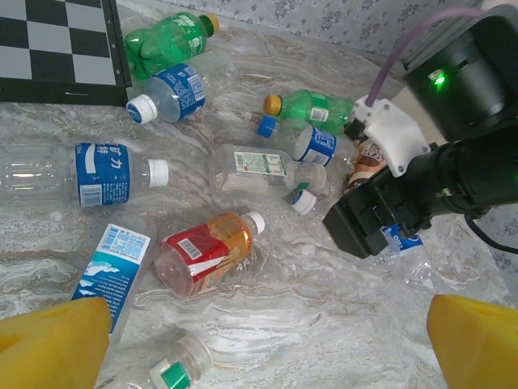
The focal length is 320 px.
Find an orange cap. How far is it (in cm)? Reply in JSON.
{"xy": [214, 22], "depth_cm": 48.1}
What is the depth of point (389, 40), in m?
0.765
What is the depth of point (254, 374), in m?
0.349
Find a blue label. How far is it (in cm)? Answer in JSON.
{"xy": [89, 172], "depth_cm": 29.5}
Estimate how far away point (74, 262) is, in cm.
31.5
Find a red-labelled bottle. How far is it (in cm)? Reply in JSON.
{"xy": [206, 250], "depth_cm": 31.2}
